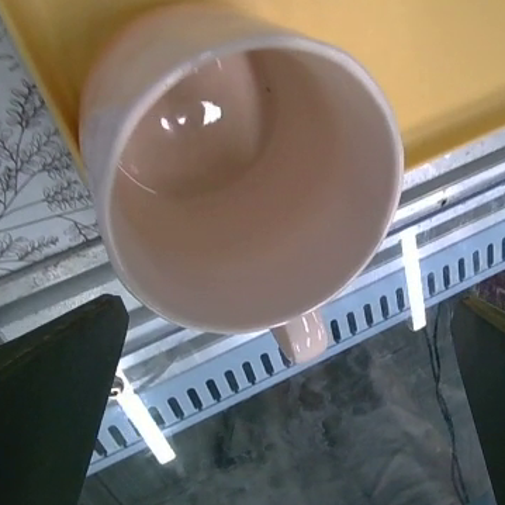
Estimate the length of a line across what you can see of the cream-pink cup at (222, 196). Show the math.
Physical size ~ 8.3 cm
Edge pixels: (177, 323), (282, 29)
Apparent size = sqrt((282 - 177)**2 + (323 - 29)**2) = 312 px
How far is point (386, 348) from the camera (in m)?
0.343
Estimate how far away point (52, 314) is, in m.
0.241
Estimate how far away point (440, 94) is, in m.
0.265
